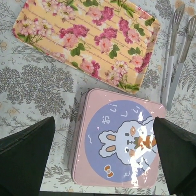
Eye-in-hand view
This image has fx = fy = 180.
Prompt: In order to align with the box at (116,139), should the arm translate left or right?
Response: Right, I think.

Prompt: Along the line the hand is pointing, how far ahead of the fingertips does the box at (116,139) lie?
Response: I'd say 7.9 centimeters.

